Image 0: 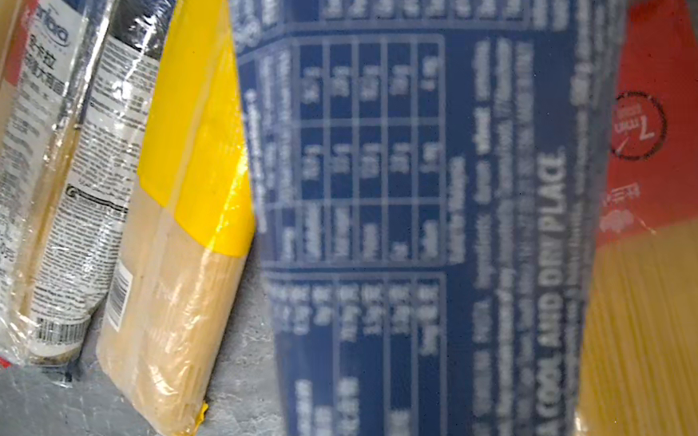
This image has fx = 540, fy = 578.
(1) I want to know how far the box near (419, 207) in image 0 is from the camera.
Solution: 0.054 meters
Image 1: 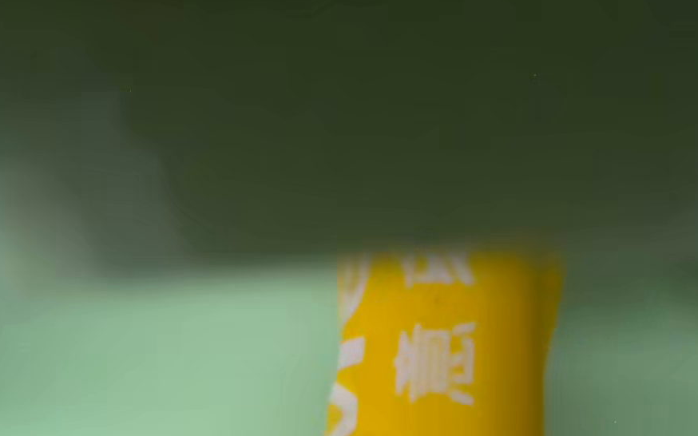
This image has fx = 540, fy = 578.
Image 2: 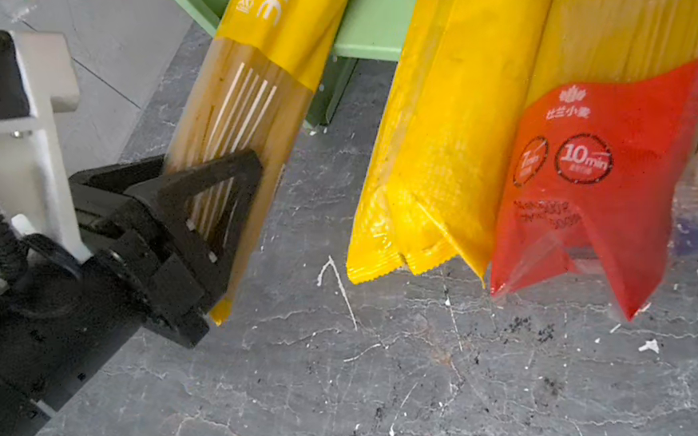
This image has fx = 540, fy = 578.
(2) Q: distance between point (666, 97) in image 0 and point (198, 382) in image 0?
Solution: 0.270 meters
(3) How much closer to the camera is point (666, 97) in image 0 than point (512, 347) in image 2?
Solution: 0.177 meters
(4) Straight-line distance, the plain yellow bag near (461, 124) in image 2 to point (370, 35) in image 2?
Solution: 0.128 meters
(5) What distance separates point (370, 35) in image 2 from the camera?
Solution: 0.342 meters
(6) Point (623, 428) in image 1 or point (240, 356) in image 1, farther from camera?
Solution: Point (240, 356) in image 1
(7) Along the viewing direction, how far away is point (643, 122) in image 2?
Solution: 0.191 meters
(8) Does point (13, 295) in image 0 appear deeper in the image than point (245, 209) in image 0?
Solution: Yes
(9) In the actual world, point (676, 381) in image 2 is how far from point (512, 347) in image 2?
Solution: 0.101 meters
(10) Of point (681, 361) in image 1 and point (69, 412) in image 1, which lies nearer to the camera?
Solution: Point (681, 361) in image 1
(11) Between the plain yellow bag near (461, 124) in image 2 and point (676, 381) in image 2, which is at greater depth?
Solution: Point (676, 381) in image 2
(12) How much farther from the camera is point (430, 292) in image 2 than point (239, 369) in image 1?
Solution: 0.212 meters
